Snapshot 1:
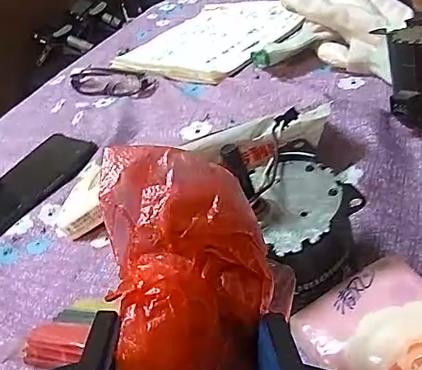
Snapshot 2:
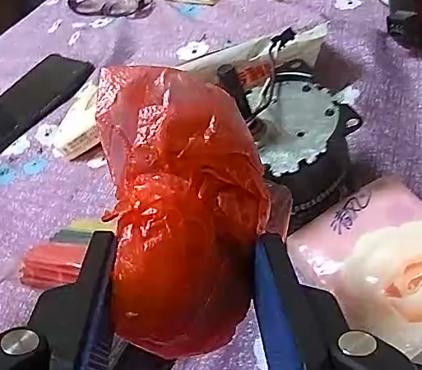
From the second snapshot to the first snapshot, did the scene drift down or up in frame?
down
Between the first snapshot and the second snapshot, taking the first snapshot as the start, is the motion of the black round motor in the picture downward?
no
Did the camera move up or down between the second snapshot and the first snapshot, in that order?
up
